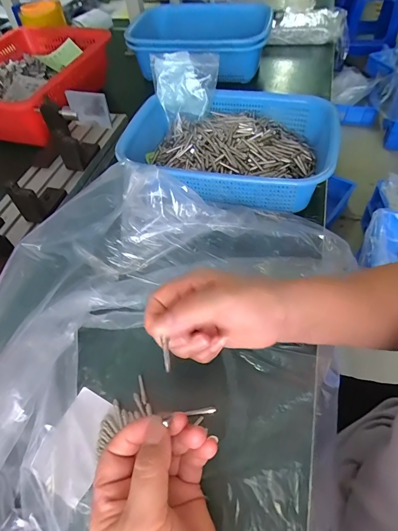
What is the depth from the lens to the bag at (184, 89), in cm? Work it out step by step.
Edge pixels: (170, 53), (170, 128)
Real span across the view ≈ 11.6 cm
Span in the image = 128 - 53 = 75 px
Focal length ≈ 330 px
Distance = focal length × real span / span in the image = 330 × 11.6 / 75 = 51.0 cm
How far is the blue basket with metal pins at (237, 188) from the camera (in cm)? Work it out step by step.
Edge pixels: (118, 141), (337, 165)
Real span across the view ≈ 31.5 cm
Span in the image = √((337 - 118)² + (165 - 141)²) = 220 px
Distance = focal length × real span / span in the image = 330 × 31.5 / 220 = 47.2 cm
